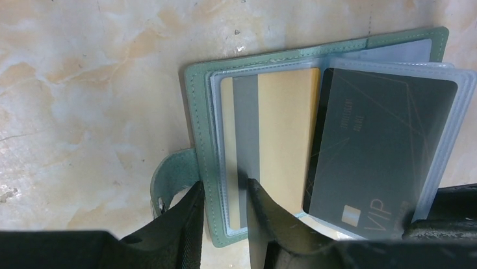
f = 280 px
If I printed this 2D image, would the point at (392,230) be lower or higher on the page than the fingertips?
The point at (392,230) is lower in the 2D image.
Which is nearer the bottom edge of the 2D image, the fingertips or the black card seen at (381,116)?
The fingertips are closer to the bottom edge than the black card seen at (381,116).
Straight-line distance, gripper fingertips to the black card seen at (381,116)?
My estimate: 83 millimetres.
